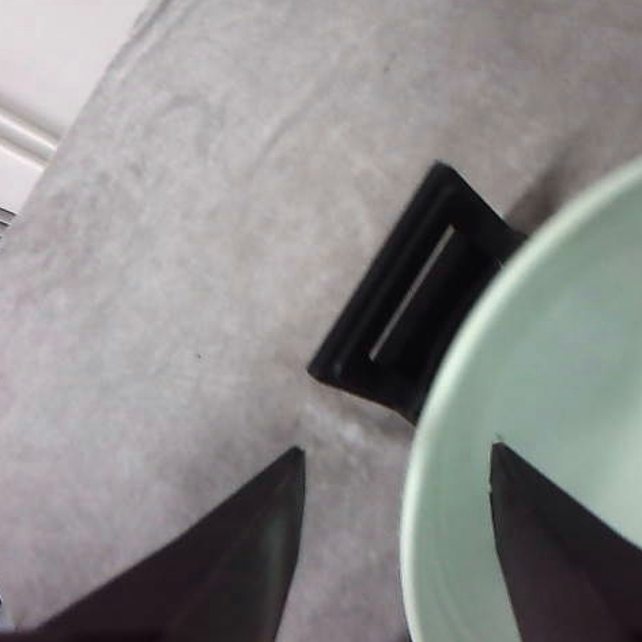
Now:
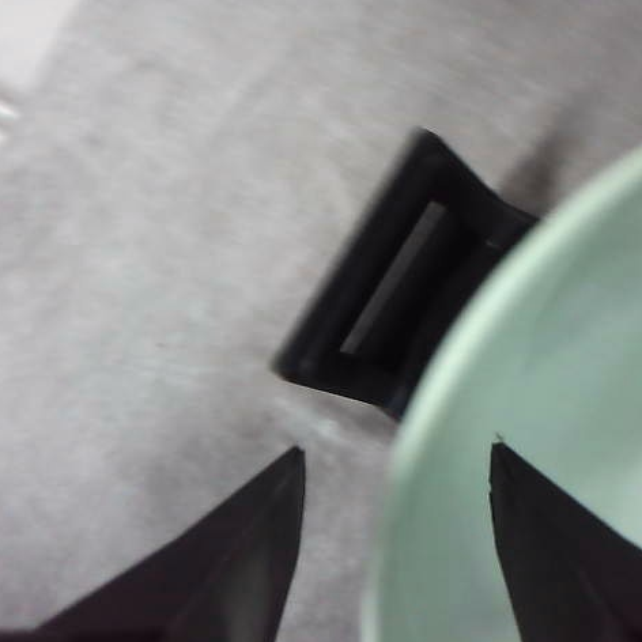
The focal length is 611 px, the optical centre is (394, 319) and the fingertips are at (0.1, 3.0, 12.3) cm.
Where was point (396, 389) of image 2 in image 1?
[415, 396]
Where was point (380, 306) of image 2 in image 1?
[403, 320]
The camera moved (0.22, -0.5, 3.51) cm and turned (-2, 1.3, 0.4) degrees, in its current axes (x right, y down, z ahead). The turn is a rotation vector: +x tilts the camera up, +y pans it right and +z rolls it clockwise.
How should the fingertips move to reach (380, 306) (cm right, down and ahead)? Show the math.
In image 1: (403, 320)
Lens distortion: small
With the camera's turn undone = (403, 320) rotated by (2, -1.3, -0.4) degrees = (389, 299)
Disparity in x = 389 − 380 = 9 px, too small to triangulate
Estimated depth ≈ 26.1 cm
Right of the camera = (x − centre x) × depth ÷ focal length = (380 − 394) × 26.1 ÷ 611 = -0.6 cm
Down from the camera = (y − centre y) × depth ÷ focal length = (306 − 319) × 26.1 ÷ 611 = -0.6 cm
From the fingertips = (right, down, depth) − fingertips = (-0.6, -0.6, 26.1) − (0.1, 3.0, 12.3) = (-0.7, -3.6, 13.8) cm
Between the fingers? no
